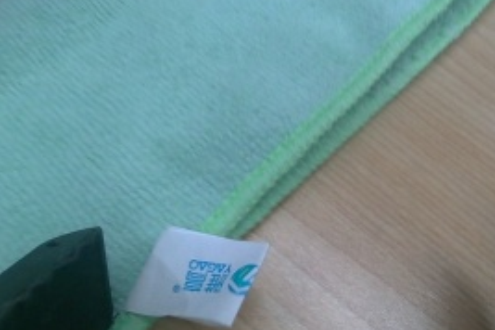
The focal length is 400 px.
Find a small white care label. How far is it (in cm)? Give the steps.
Pixel: (201, 267)
Opposite edges: (144, 268), (248, 286)
Size in pixels = √((248 - 144)² + (286 - 268)²) = 106 px
Real size ≈ 2.7 cm
Depth = focal length · real size / size in pixels = 400 · 2.7 / 106 = 10.2 cm
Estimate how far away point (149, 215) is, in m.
0.113
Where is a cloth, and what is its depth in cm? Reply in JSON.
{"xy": [126, 114], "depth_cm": 12.7}
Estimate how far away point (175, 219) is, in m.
0.112
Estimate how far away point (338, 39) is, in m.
0.138
